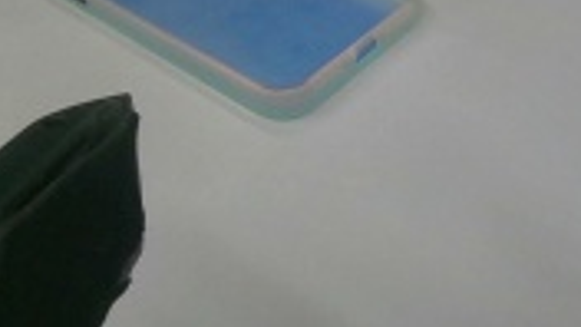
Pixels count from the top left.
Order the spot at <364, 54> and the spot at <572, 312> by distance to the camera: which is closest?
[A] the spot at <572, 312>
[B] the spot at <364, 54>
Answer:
A
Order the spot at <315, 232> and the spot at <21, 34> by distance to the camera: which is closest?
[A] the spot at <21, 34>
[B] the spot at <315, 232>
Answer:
B
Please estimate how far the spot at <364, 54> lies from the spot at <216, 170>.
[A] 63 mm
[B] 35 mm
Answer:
A
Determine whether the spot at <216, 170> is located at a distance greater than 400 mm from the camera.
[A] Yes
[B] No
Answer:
B
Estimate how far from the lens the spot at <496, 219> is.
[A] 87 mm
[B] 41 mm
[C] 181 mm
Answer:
C
